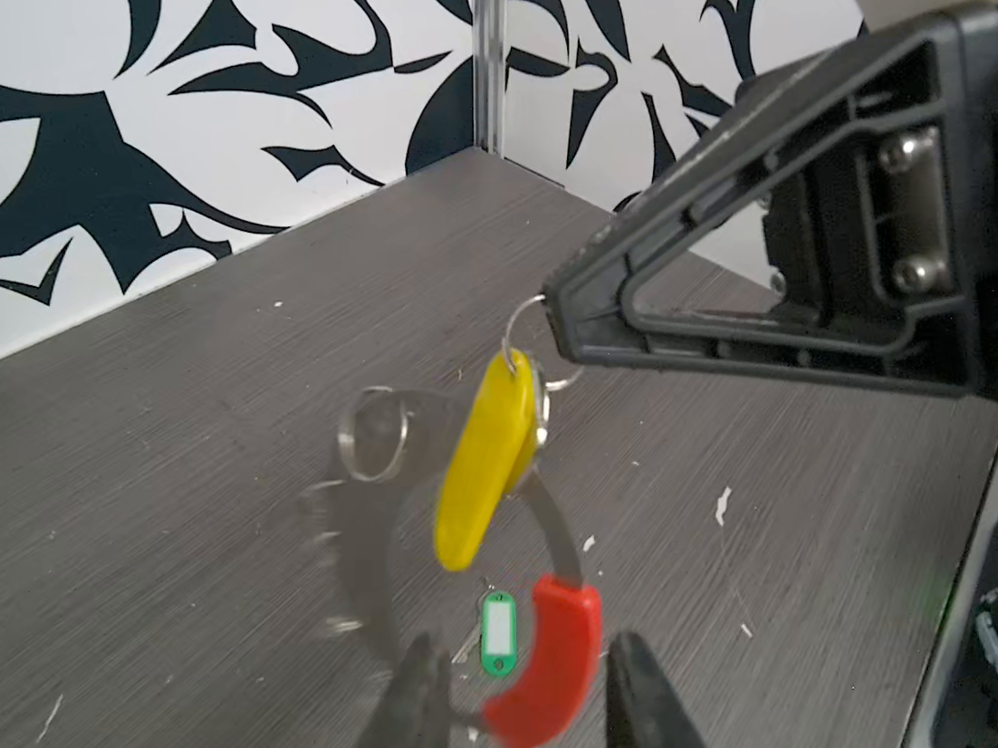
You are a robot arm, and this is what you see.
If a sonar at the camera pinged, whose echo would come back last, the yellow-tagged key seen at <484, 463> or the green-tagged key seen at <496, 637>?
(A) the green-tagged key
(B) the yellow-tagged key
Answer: A
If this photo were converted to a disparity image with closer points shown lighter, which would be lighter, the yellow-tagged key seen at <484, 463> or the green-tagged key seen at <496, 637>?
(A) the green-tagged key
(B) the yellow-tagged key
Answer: B
